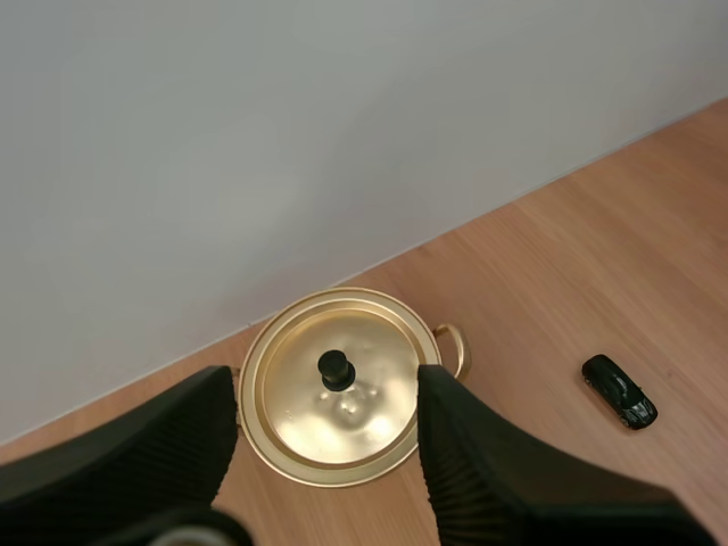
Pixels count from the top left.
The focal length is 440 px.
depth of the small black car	15 inches
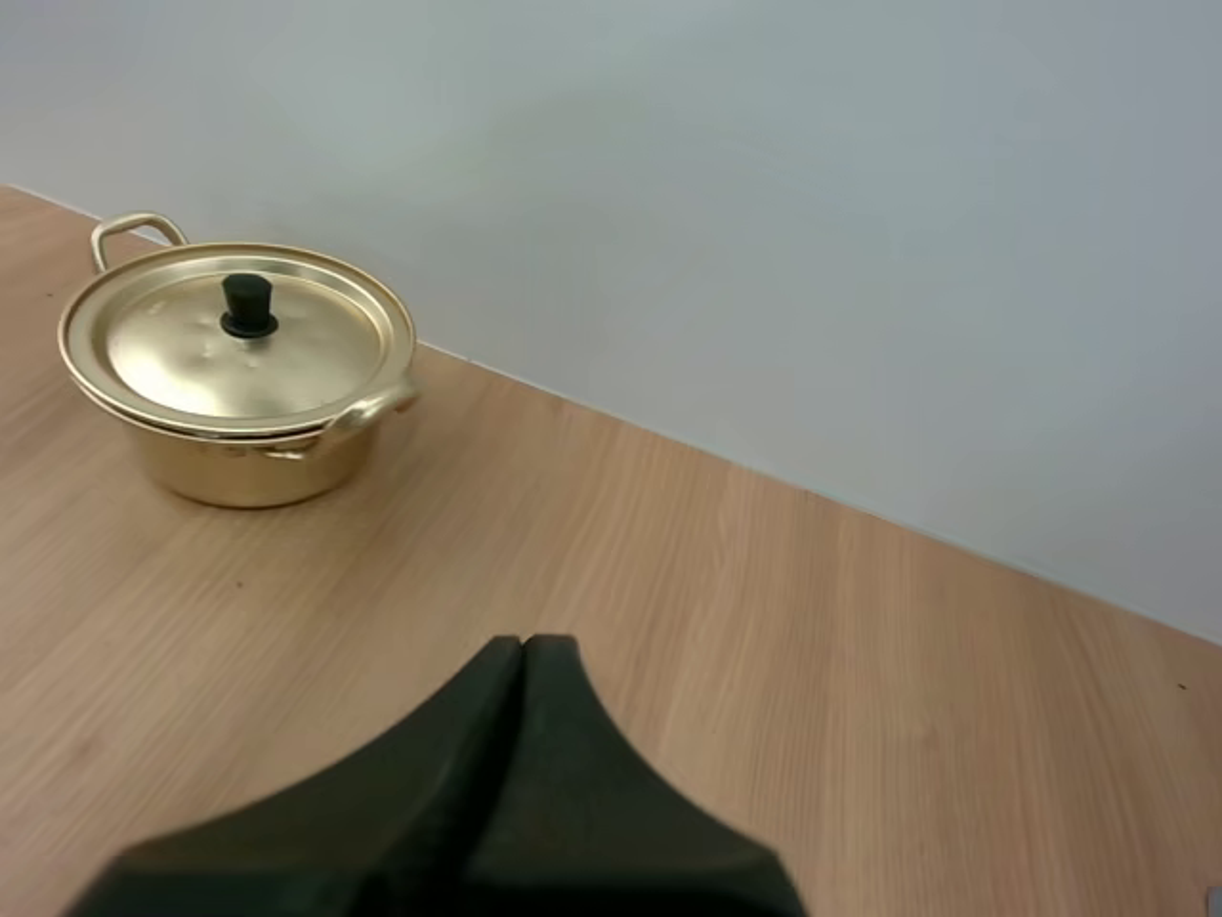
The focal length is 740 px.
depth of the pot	14 inches
